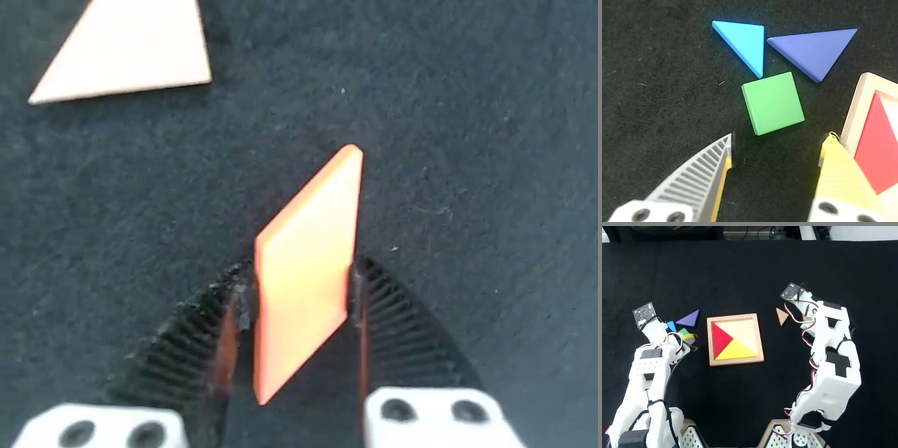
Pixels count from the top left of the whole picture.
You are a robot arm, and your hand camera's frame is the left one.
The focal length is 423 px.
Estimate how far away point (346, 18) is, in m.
0.100
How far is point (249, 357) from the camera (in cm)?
12.4
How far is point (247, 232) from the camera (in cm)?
11.1
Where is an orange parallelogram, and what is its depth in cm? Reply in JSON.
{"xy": [309, 263], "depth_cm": 11.4}
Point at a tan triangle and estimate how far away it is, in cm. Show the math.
Location: (131, 51)
Opposite edges: (56, 53), (204, 35)
Span in pixels = √((204 - 56)² + (53 - 35)²) = 149 px
Real span ≈ 2.8 cm
Depth = focal length · real span / span in pixels = 423 · 2.8 / 149 = 7.9 cm
